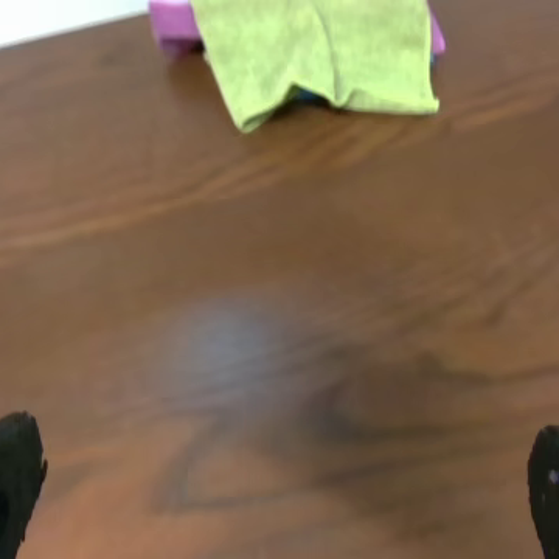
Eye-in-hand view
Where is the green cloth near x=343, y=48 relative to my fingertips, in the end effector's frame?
Move 0.053 m right, 0.071 m up and 0.430 m forward.
